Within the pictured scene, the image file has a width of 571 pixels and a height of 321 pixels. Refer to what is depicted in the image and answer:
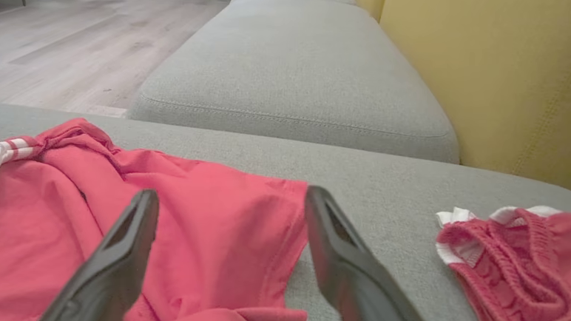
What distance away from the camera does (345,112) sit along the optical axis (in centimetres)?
58.8

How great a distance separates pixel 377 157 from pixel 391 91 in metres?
0.27

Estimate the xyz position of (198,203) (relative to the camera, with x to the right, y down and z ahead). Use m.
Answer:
(-0.057, 0.028, 0.234)

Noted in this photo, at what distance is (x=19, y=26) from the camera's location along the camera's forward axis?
1.99 meters

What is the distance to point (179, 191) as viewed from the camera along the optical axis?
0.804 feet

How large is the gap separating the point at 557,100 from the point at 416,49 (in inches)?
20.41

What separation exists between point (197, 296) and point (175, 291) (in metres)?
0.01

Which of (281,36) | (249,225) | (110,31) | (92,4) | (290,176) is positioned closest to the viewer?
(249,225)

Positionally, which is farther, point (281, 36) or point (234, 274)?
point (281, 36)

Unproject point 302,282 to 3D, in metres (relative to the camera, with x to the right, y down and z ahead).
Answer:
(0.010, 0.079, 0.239)

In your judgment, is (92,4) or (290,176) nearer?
(290,176)

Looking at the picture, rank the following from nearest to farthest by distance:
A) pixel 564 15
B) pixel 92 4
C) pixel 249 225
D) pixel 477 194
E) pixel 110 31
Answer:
1. pixel 249 225
2. pixel 477 194
3. pixel 564 15
4. pixel 110 31
5. pixel 92 4

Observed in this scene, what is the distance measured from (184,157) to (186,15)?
2663 mm

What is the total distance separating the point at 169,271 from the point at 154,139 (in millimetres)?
212

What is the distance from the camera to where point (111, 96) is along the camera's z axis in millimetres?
1321

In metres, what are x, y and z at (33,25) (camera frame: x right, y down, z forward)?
(-1.554, -0.847, 2.048)

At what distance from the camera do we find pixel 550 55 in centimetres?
51.8

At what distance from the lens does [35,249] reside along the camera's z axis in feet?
0.68

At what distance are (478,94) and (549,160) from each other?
15.7 cm

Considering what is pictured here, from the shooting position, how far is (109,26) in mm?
2202

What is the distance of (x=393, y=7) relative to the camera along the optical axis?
129.9 cm

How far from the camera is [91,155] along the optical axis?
273 mm
